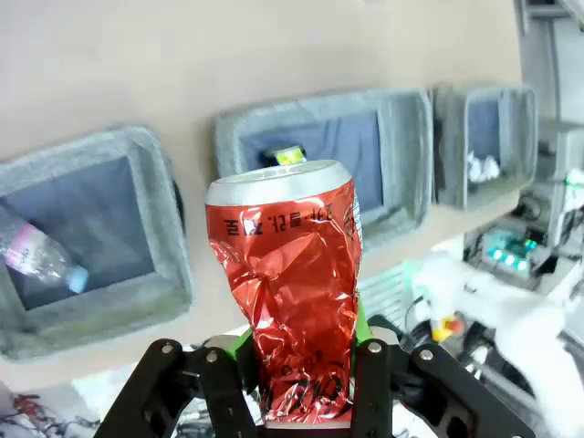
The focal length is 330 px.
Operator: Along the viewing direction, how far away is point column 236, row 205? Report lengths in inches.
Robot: 4.0 in.
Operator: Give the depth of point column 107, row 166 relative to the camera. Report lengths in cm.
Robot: 33.7 cm.
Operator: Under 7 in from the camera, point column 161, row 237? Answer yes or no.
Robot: No.
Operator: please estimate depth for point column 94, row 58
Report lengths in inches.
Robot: 11.6 in.
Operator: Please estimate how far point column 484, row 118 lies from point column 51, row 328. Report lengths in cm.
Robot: 84.0 cm.
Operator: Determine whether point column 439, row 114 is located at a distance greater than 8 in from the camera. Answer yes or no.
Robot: Yes.
